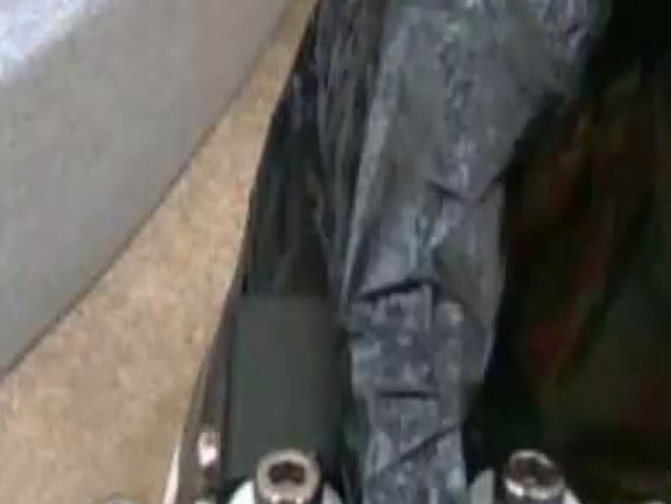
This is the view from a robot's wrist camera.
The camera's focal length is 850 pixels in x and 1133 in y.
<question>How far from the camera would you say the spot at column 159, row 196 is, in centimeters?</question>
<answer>approx. 57.8 cm</answer>
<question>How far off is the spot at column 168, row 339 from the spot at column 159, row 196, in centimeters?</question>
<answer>approx. 7.9 cm</answer>
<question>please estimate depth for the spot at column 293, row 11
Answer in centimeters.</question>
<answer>approx. 70.7 cm</answer>
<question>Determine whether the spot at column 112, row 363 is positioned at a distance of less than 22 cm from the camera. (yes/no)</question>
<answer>no</answer>
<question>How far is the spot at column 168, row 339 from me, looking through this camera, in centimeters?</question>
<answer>approx. 54.5 cm</answer>
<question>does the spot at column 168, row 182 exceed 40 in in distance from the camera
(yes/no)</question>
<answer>no</answer>
